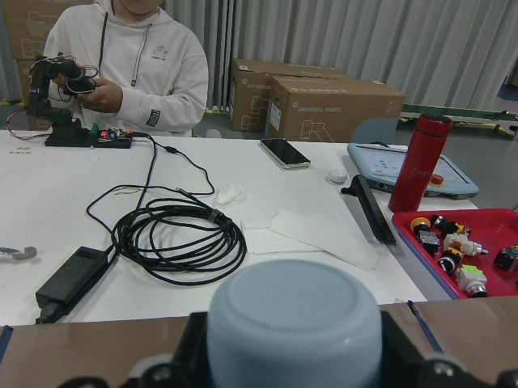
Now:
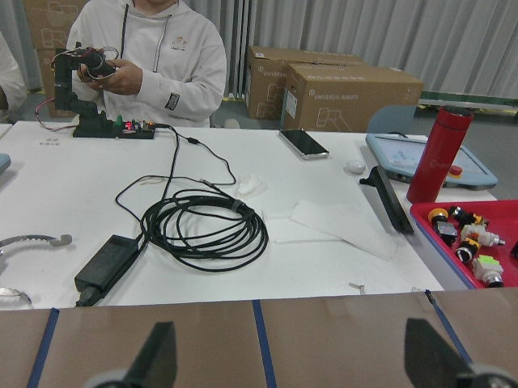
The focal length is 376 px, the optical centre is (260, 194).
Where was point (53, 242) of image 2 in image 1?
[15, 255]
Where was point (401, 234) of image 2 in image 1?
[383, 243]
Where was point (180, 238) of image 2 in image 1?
[152, 249]
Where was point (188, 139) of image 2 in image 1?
[166, 148]
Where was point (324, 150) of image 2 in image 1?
[305, 160]
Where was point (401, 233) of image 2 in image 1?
[383, 243]
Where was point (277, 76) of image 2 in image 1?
[260, 88]
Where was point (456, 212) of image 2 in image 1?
[438, 221]
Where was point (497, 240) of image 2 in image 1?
[480, 249]
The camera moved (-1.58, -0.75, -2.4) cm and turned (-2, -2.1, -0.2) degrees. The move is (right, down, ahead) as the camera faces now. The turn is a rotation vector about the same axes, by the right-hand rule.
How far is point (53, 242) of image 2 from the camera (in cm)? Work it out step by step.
Match in image 1: (15, 255)
Lens distortion: small
With the camera's turn undone = (15, 255) rotated by (2, 2.1, 0.2) degrees = (35, 240)
Shift in x = 35 - 53 = -18 px
Pixels from centre = 35 - 260 = -225 px
Depth = (focal length * move right - pixels from centre * move ahead) / shift = (376 * (-1.58) - (-225) * (-2.4)) / (-18) = (-594.08 - 540) / (-18) = -1134.08 / (-18) = 63.0 cm
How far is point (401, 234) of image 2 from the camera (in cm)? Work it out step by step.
Match in image 1: (383, 243)
Lens distortion: small
With the camera's turn undone = (383, 243) rotated by (2, 2.1, 0.2) degrees = (398, 231)
Shift in x = 398 - 401 = -3 px, too small to triangulate
Estimated depth ≈ 75.7 cm
